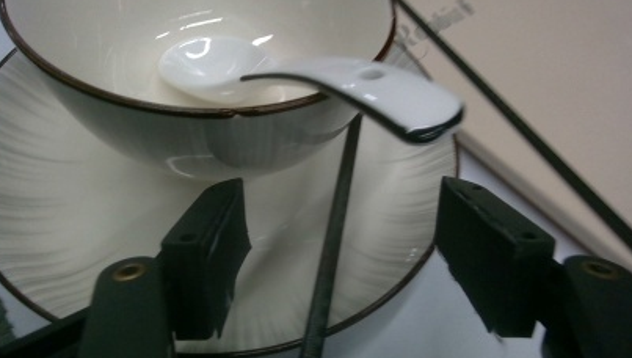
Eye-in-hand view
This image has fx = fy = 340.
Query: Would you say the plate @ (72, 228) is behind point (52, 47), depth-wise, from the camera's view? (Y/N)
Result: Y.
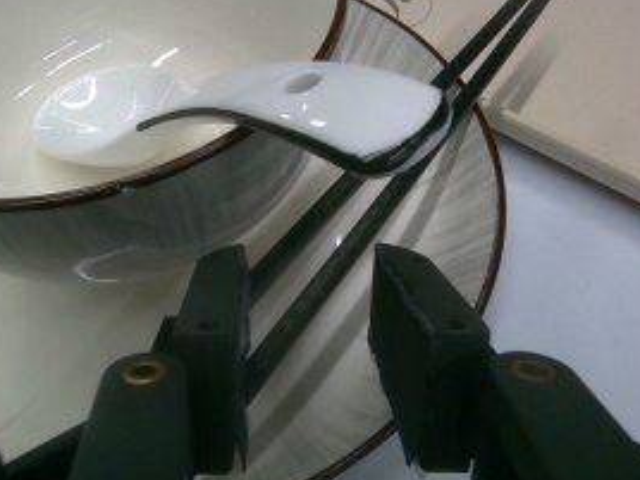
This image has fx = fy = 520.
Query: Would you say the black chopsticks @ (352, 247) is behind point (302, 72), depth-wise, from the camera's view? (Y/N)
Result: Y.
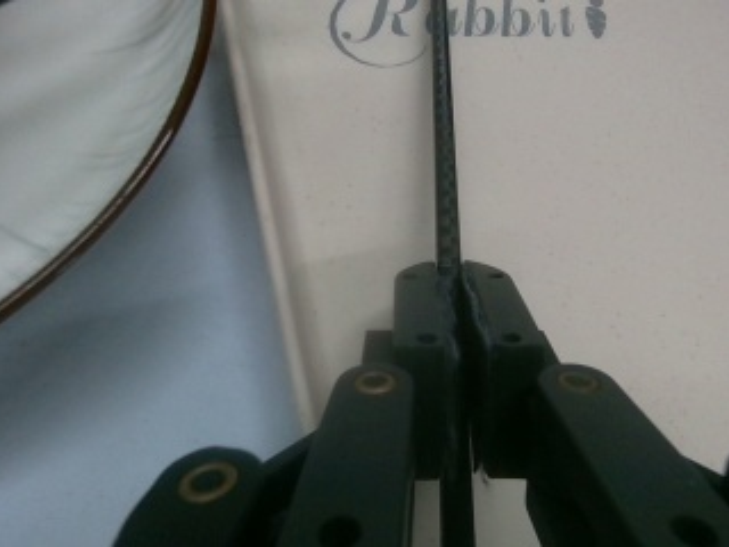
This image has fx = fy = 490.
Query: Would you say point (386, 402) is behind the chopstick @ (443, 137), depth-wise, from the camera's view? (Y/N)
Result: N.
